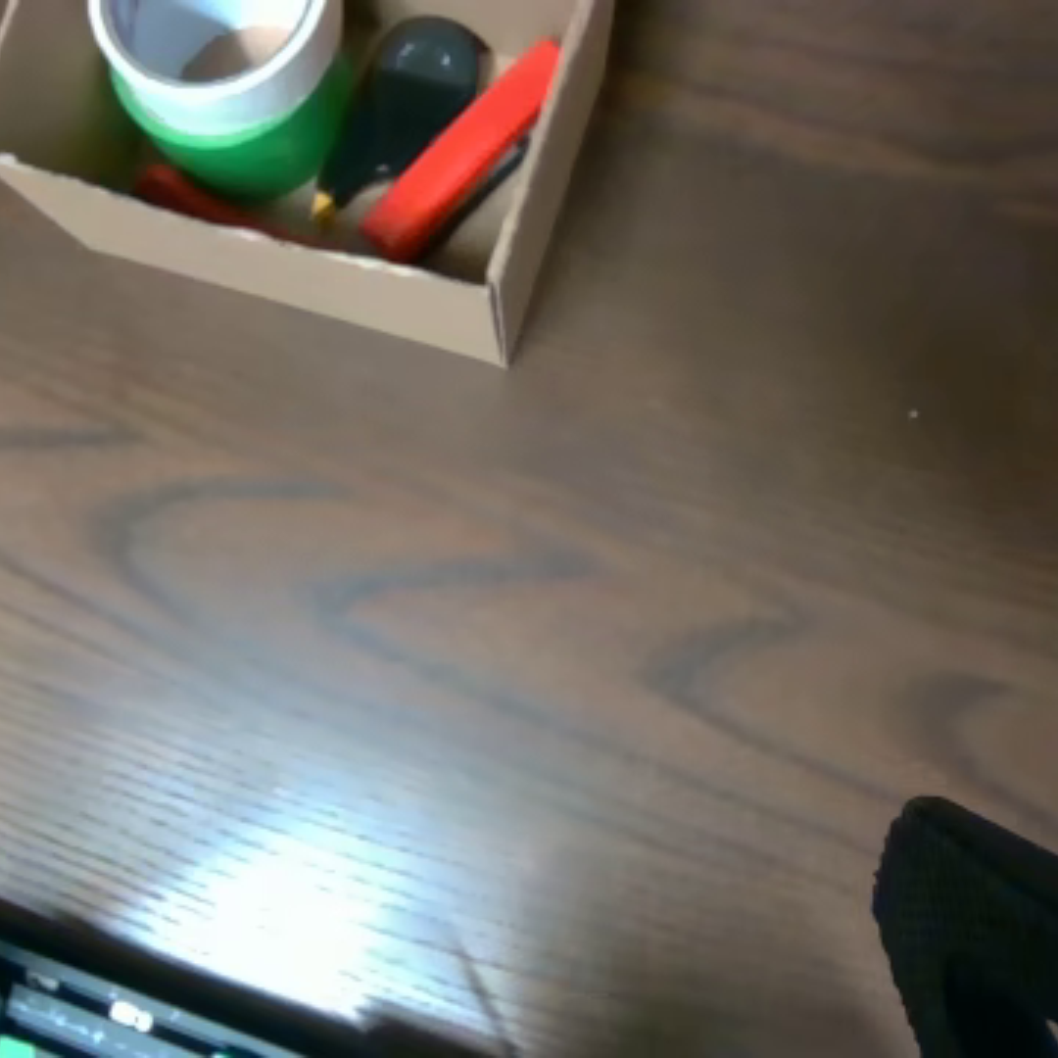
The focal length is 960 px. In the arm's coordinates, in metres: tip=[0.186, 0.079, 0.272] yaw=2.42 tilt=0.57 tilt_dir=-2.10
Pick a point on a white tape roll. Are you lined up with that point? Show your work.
White tape roll: at (189, 104)
Going straight down, the gripper lands at: (510, 708)
Offset right in the picture ≈ -0.099 m
Offset up in the picture ≈ 0.198 m
Picture right, in the arm's axes = (cos(yaw), sin(yaw)) = (cos(2.42), sin(2.42)) = (-0.751, 0.661)
Picture up, in the arm's axes = (-sin(yaw), cos(yaw)) = (-0.661, -0.751)
Move = offset right × picture right + offset up × picture up = -0.099 × (-0.751, 0.661) + 0.198 × (-0.661, -0.751) = (-0.057, -0.214) m
Target = tip + move = (0.186, 0.079) + (-0.057, -0.214) = (0.129, -0.135) m
Distance to move = √((-0.057)² + (-0.214)²) = 0.221 m
Lined up (within 0.02 m)? 0.221 ≥ 0.02, so no
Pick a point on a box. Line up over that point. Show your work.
Box: at (60, 145)
Going straight down, the gripper lands at: (510, 708)
Offset right in the picture ≈ -0.168 m
Offset up in the picture ≈ 0.212 m
Picture right, in the arm's axes = (cos(yaw), sin(yaw)) = (cos(2.42), sin(2.42)) = (-0.751, 0.661)
Picture up, in the arm's axes = (-sin(yaw), cos(yaw)) = (-0.661, -0.751)
Move = offset right × picture right + offset up × picture up = -0.168 × (-0.751, 0.661) + 0.212 × (-0.661, -0.751) = (-0.014, -0.270) m
Target = tip + move = (0.186, 0.079) + (-0.014, -0.270) = (0.172, -0.191) m
Distance to move = √((-0.014)² + (-0.270)²) = 0.270 m
Lined up before the move (within 0.02 m)? 0.270 ≥ 0.02, so no
